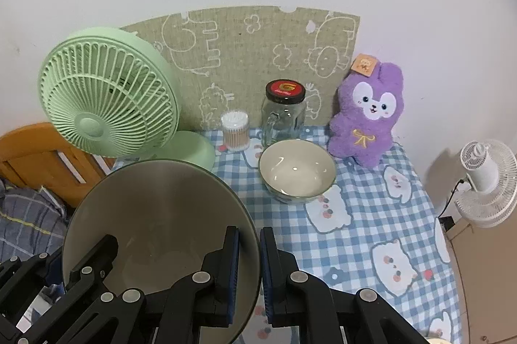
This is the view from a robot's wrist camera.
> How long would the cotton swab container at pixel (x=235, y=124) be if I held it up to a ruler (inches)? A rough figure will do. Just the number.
3
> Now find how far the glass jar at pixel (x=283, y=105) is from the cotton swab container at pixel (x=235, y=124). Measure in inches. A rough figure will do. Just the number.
4
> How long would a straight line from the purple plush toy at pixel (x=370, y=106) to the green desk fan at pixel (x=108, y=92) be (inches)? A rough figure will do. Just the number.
16
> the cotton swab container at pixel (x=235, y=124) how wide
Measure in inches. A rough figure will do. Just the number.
2
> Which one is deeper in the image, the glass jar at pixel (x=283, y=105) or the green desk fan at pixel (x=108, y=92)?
glass jar
